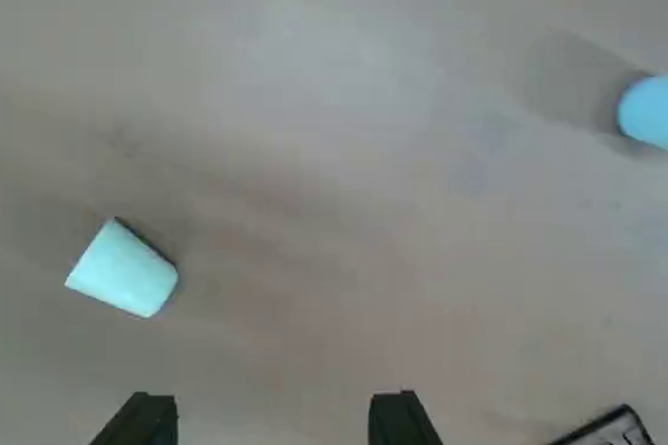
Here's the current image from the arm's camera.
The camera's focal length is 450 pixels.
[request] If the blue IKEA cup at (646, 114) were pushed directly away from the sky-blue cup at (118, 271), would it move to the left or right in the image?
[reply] Right
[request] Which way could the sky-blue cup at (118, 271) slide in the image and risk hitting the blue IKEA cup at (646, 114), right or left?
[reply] Right
